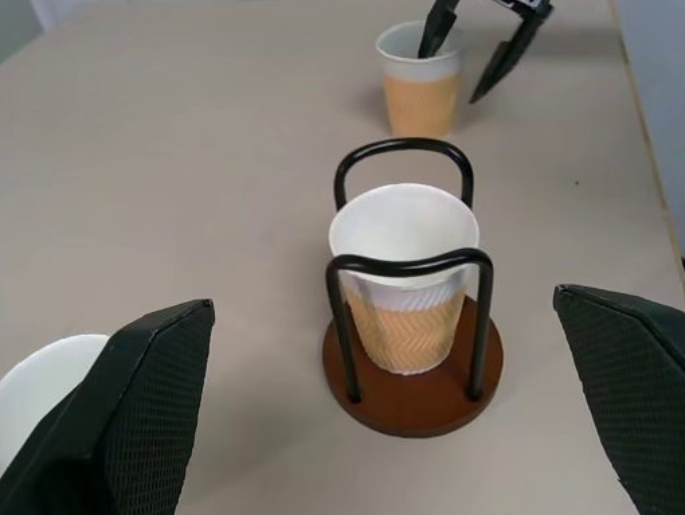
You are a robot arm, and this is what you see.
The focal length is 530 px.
Estimate the distance between the camera and the surface at (x=194, y=381). (Unit: centimetres)
9.1
Distance of the surface at (x=417, y=377) from camera < 20 cm? Yes or no?
no
Which is the more distant of the surface at (x=219, y=238) and the surface at (x=439, y=456)?
surface at (x=219, y=238)
does the surface at (x=70, y=287) exceed 10 cm in distance from the camera
Yes or no?
yes
When you look at this picture and think about how far things are from the camera, which would you say is nearer, the surface at (x=356, y=123) or the surface at (x=296, y=440)?
surface at (x=296, y=440)
What is the distance between the surface at (x=70, y=287) and the surface at (x=296, y=440), measured point to point, in centimetres?
20.4
